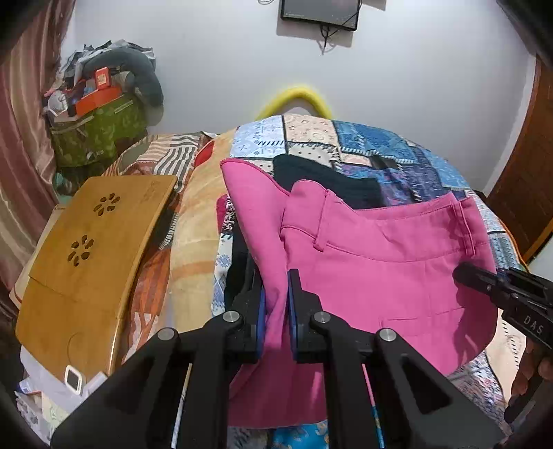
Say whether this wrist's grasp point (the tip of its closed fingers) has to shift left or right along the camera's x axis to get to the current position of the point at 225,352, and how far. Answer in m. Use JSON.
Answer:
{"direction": "left", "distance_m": 0.017}

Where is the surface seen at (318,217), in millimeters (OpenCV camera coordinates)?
(28, -3, 145)

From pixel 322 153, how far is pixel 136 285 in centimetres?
47.2

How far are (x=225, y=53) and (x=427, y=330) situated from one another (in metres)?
1.35

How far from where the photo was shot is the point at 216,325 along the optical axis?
2.82 inches

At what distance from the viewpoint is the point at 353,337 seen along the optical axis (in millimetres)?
64

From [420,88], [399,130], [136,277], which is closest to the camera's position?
[136,277]

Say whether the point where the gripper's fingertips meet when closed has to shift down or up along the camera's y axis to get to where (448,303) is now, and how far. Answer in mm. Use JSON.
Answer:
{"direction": "down", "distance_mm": 33}

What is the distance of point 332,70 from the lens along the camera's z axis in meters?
0.96

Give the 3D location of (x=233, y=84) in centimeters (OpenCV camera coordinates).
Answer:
(-26.1, -80.5, 103.3)

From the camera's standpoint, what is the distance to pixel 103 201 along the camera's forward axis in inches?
15.24

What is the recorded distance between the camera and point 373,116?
1.15 meters

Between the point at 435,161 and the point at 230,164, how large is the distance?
25.36 inches

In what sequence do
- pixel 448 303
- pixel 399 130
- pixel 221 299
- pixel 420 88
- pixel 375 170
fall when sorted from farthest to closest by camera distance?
pixel 399 130 → pixel 420 88 → pixel 375 170 → pixel 221 299 → pixel 448 303

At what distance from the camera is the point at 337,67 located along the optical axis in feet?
3.10

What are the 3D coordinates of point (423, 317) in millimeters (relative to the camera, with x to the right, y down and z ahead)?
(111, 73, 121)

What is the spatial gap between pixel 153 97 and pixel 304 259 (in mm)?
1389

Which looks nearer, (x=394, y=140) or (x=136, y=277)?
(x=136, y=277)

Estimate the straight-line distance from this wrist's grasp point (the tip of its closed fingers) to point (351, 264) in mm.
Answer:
52

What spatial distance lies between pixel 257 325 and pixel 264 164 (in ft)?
1.27

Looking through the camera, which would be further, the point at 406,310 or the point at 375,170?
the point at 375,170

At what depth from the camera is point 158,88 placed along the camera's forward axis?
0.94 meters

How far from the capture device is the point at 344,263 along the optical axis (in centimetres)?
13.8

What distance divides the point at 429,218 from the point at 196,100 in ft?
4.45

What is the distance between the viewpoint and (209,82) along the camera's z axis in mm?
1014

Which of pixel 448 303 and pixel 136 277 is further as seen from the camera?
pixel 136 277

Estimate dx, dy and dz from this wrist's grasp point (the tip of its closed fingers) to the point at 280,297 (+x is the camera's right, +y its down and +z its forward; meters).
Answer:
(0.001, 0.003, -0.028)
